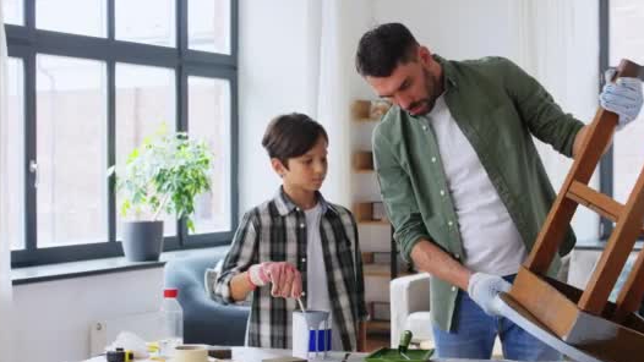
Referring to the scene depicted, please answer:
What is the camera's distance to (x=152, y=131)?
598cm

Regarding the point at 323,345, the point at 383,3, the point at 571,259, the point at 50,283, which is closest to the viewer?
the point at 323,345

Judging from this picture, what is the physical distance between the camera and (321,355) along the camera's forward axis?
8.52 ft

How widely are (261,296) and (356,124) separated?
409 centimetres

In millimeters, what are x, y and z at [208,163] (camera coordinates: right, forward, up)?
(-593, 5556, 93)

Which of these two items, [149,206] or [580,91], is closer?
[149,206]

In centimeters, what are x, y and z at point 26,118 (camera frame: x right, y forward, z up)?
(-144, 517, 31)

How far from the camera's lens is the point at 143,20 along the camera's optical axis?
19.5 feet

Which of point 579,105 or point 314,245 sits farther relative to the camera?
point 579,105

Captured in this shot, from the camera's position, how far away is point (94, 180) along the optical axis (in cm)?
562

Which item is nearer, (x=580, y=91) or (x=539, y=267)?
(x=539, y=267)

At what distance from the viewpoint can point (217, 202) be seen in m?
6.52

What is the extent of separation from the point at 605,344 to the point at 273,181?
463 centimetres

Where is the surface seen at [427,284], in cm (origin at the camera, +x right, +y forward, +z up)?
(56, 554, -54)

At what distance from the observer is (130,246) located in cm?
540

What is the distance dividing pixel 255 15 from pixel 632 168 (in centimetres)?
260

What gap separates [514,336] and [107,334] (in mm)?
2876

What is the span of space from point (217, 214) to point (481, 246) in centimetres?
404

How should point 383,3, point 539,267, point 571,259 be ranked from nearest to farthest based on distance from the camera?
point 539,267 < point 571,259 < point 383,3

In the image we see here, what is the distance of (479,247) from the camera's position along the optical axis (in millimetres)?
2600

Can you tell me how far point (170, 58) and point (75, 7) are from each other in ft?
2.38

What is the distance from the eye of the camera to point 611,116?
2.11 m

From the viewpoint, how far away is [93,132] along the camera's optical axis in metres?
5.64
